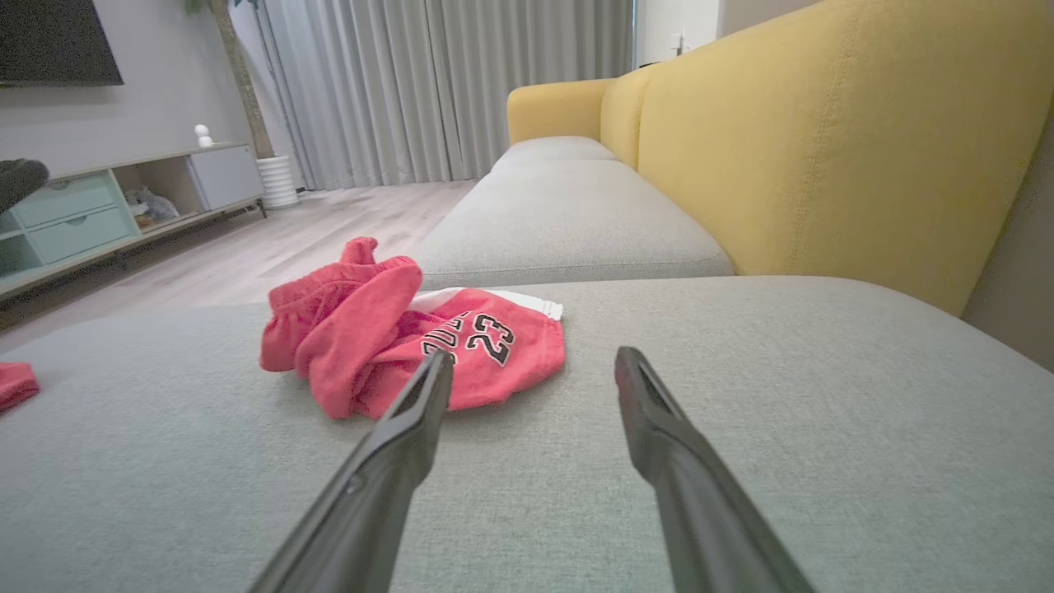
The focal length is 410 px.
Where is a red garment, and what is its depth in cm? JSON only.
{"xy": [352, 332], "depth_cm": 25.1}
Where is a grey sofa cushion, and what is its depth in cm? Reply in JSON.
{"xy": [873, 414], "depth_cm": 24.7}
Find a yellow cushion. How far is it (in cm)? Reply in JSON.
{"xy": [843, 124], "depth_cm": 47.4}
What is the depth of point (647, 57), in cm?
252.3
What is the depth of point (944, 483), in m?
0.20
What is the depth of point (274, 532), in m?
0.20
